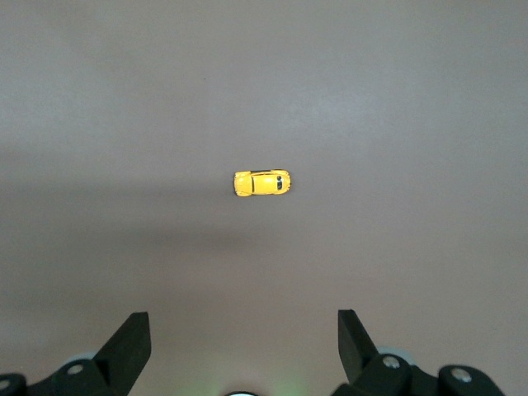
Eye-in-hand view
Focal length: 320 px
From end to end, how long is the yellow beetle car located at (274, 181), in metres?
0.104
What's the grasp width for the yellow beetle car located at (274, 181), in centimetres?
4.5
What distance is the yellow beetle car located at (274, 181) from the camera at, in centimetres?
58.5
